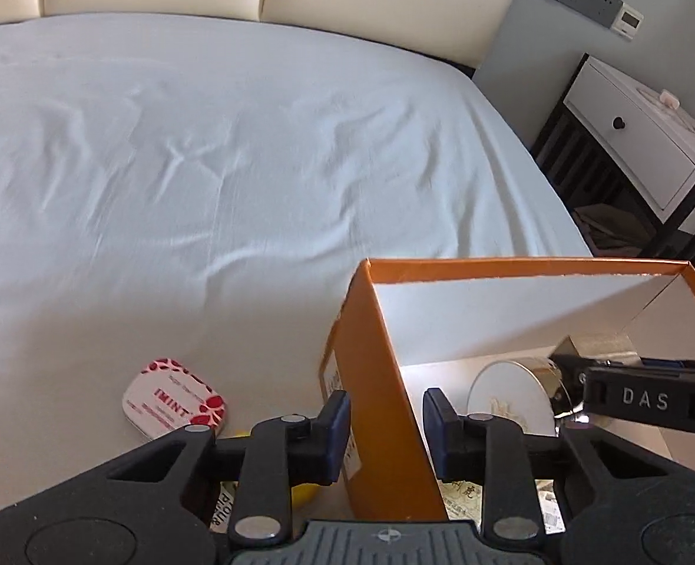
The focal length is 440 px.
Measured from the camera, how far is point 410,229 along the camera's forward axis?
15.94 inches

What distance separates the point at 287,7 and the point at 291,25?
3.7 cm

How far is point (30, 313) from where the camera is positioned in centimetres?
25.8

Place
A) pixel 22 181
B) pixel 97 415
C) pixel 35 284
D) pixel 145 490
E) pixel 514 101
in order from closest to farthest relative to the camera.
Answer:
pixel 145 490 → pixel 97 415 → pixel 35 284 → pixel 22 181 → pixel 514 101

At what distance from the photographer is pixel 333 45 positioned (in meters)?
0.70

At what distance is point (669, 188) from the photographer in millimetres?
624

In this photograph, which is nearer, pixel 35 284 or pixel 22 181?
pixel 35 284

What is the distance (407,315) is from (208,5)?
2.432 feet

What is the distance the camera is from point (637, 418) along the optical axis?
133 millimetres

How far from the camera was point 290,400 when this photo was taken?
10.64 inches

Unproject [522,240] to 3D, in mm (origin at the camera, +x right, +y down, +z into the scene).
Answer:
(181, -45, 434)

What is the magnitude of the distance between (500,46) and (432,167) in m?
0.59

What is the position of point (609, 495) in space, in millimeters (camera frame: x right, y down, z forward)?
(43, 36, 58)

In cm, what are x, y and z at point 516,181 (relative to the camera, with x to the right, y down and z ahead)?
(21.3, -13.0, 52.2)

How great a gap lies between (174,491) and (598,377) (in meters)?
0.16

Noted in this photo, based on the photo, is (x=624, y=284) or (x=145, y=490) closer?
(x=145, y=490)

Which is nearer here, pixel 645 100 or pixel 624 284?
pixel 624 284

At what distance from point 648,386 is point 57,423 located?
30.7cm

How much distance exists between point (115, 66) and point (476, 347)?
59.0 cm

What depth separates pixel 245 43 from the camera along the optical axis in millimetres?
625

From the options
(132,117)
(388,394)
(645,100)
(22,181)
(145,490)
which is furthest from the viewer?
(645,100)

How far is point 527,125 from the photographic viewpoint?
1.02m

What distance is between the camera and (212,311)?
301mm
